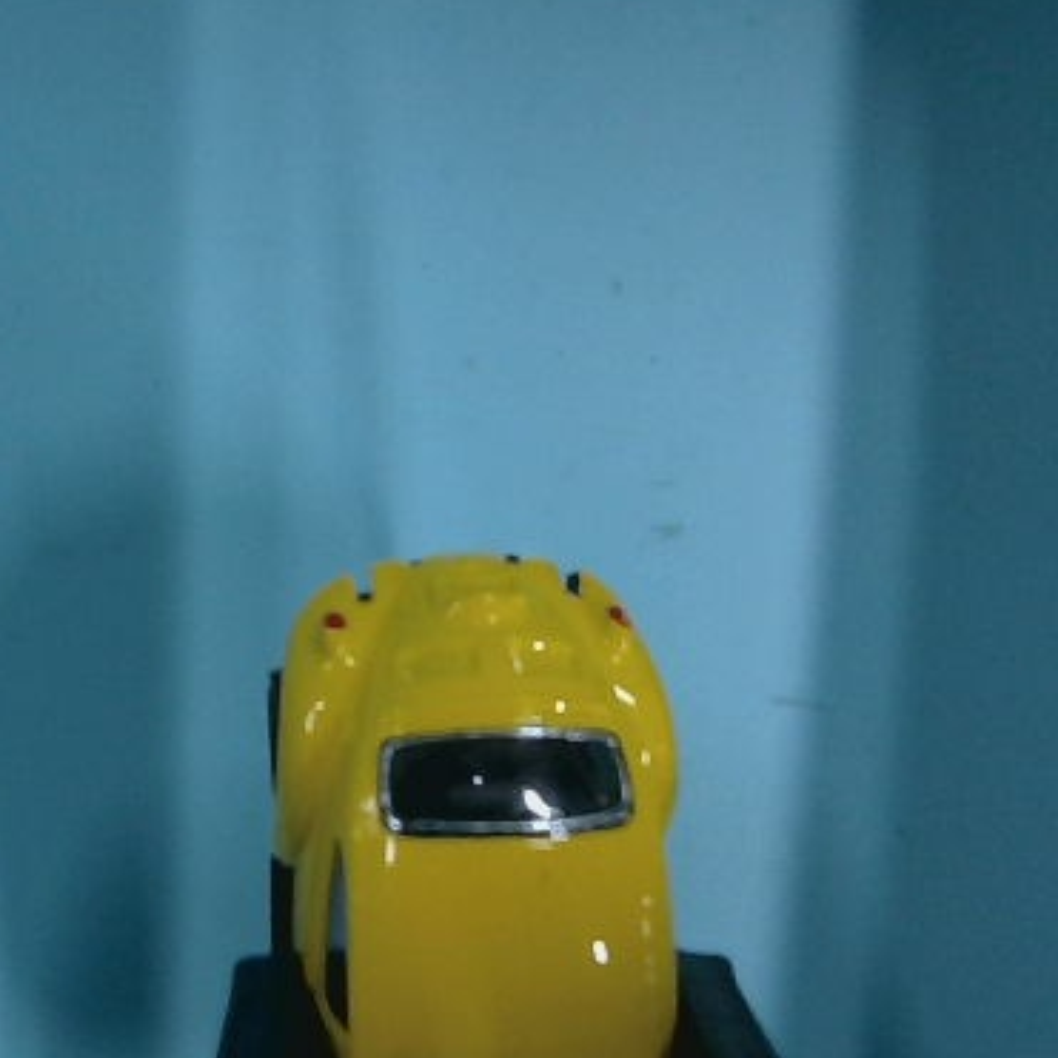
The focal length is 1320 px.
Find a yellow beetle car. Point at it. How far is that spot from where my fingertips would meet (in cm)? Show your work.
Where the fingertips would meet: pixel (483, 1043), depth ≈ 16.0 cm
Yellow beetle car: pixel (474, 728), depth ≈ 13.7 cm
Ahead = object depth - fingertip depth = 13.7 - 16.0 = -2.3 cm
Right of the fingertips ≈ -0.2 cm
Down from the fingertips ≈ -4.1 cm
Straight-line distance = √(ahead² + right² + down²) = √((-2.3)² + (-0.2)² + (-4.1)²) = 4.7 cm
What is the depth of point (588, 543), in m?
0.20
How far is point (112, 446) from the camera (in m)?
0.20
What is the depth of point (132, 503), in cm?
20.0
